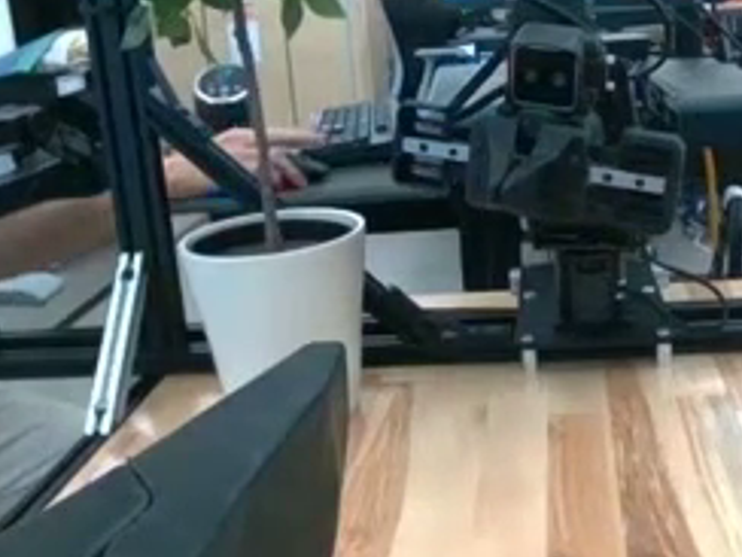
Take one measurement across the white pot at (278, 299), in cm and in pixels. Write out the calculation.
Physical span ≈ 11.3 cm
Edge pixels: (196, 304), (360, 304)
Span in the image = 360 − 196 = 164 px
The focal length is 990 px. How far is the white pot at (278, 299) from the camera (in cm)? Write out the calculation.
Distance from the camera = focal length × physical span ÷ span in the image = 990 × 11.3 ÷ 164 = 68.2 cm
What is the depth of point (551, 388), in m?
0.75
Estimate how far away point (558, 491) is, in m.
0.60
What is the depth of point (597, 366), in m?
0.78
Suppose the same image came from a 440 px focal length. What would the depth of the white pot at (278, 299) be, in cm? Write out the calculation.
Distance from the camera = focal length × physical span ÷ span in the image = 440 × 11.3 ÷ 164 = 30.3 cm
